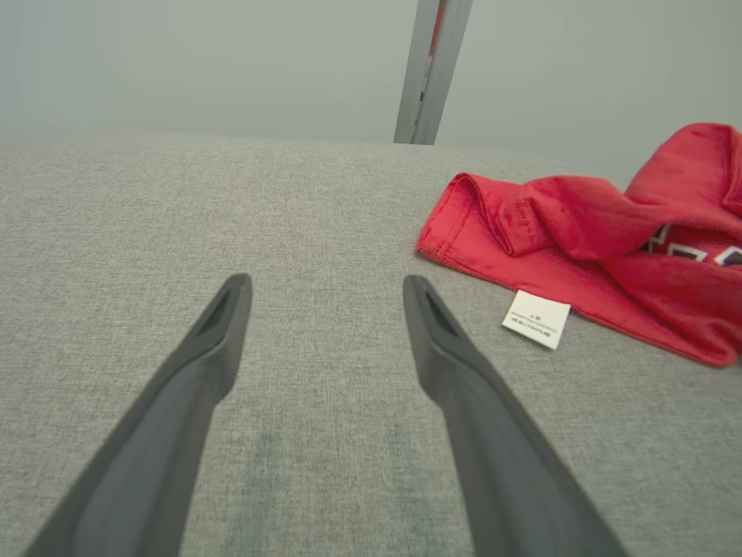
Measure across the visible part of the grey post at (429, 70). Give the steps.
Actual span ~ 7.6 cm
Opposite edges: (407, 66), (453, 75)
Span in pixels = sqrt((453 - 407)**2 + (75 - 66)**2) = 47 px
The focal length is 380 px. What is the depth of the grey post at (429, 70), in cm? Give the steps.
Distance from the camera = focal length * actual span / span in pixels = 380 * 7.6 / 47 = 61.4 cm
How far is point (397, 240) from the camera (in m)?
0.233
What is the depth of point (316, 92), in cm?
59.7
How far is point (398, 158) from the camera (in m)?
0.331
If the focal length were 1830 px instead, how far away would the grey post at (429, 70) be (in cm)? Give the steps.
Distance from the camera = focal length * actual span / span in pixels = 1830 * 7.6 / 47 = 295.9 cm
